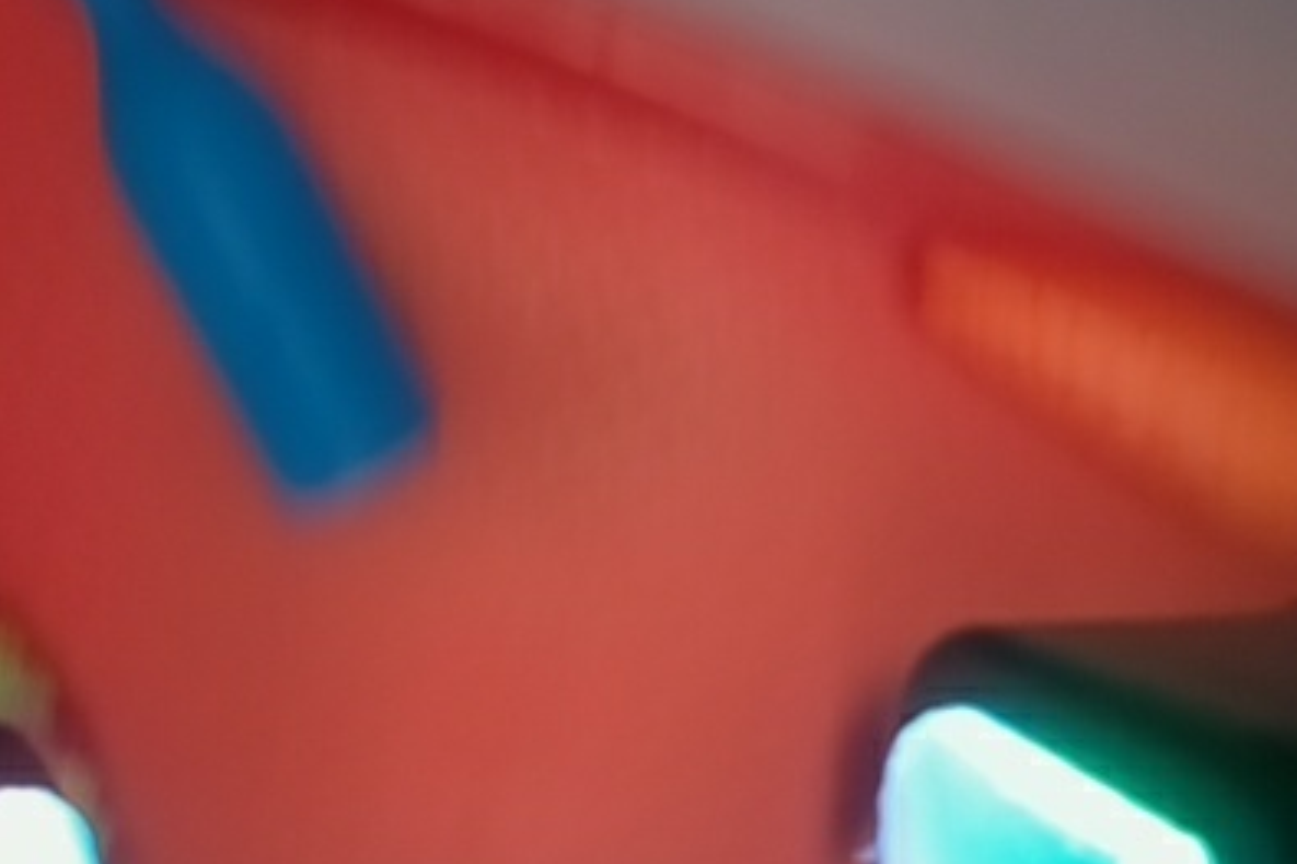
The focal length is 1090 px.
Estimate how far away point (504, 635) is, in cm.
20.7
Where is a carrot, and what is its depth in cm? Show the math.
Position in the image: (1249, 422)
Edges: (1108, 458), (1191, 291)
Size in pixels = √((1191 − 1108)² + (458 − 291)²) = 186 px
Physical size ≈ 3.4 cm
Depth = focal length × physical size ÷ size in pixels = 1090 × 3.4 ÷ 186 = 19.9 cm
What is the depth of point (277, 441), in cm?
17.7
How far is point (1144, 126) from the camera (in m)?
0.198
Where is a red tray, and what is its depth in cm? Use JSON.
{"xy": [481, 760], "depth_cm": 21.0}
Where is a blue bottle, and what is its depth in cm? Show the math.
Position in the image: (234, 215)
Edges: (135, 221), (291, 137)
Size in pixels = √((291 − 135)² + (221 − 137)²) = 177 px
Physical size ≈ 2.9 cm
Depth = focal length × physical size ÷ size in pixels = 1090 × 2.9 ÷ 177 = 17.9 cm
